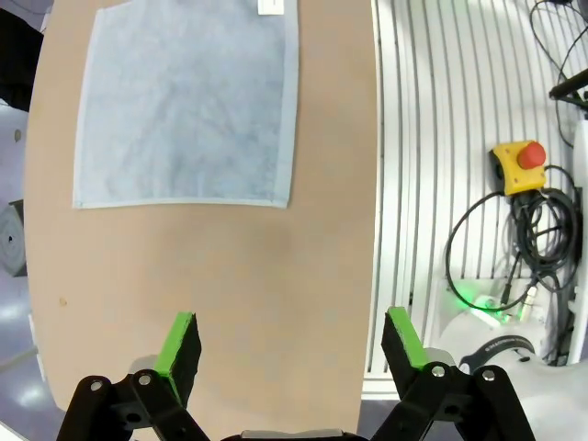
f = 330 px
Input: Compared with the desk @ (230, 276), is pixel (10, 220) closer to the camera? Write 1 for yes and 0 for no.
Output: 0
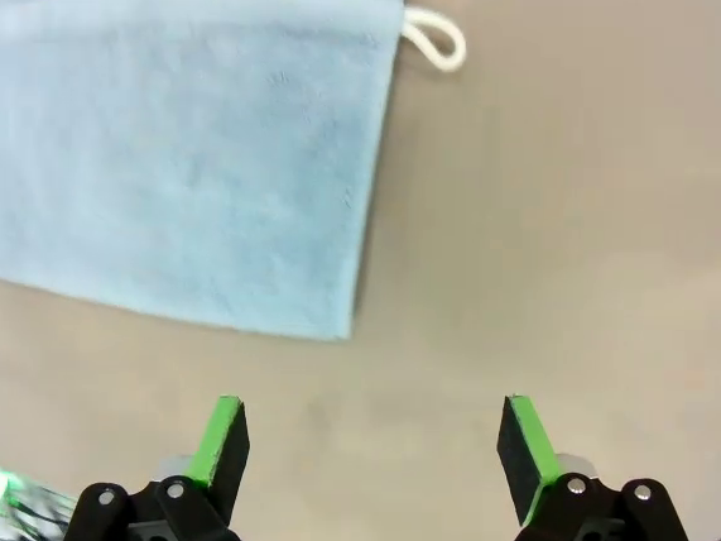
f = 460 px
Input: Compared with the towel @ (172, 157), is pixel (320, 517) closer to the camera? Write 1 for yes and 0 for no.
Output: 0
